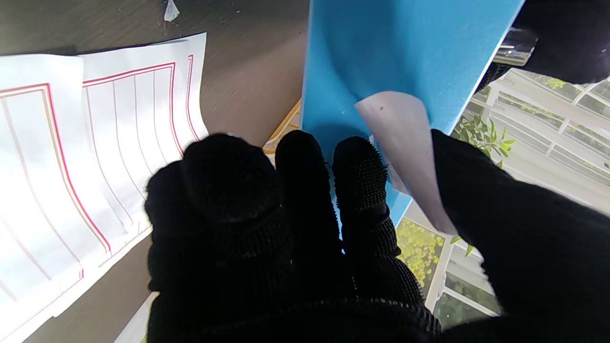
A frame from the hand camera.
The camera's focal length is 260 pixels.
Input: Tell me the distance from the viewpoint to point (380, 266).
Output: 10.4 centimetres.
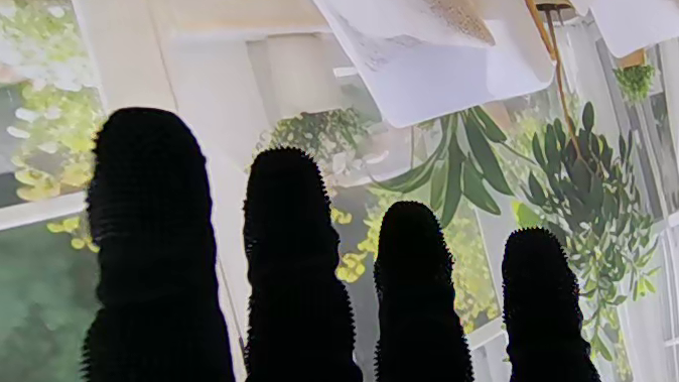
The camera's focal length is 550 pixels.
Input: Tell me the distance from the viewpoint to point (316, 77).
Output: 49.0 centimetres.
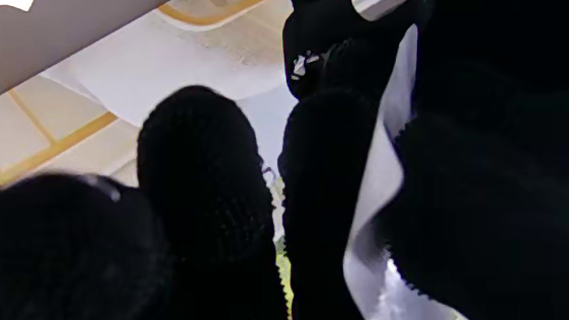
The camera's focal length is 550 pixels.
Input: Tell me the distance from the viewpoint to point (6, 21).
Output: 36.5 centimetres.
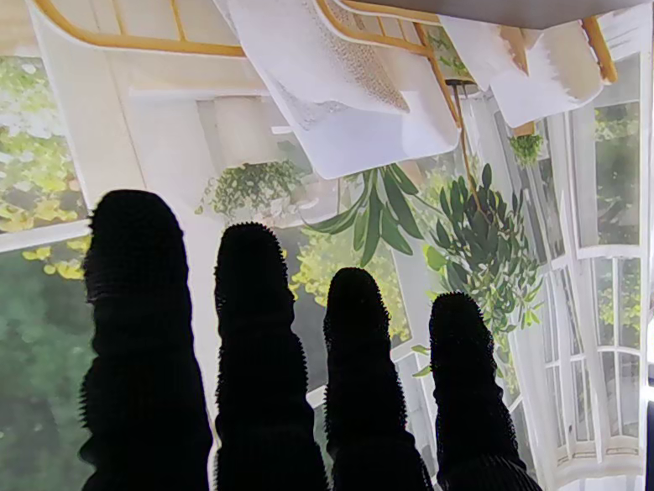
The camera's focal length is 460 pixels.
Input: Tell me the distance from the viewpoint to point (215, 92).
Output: 46.2 centimetres.
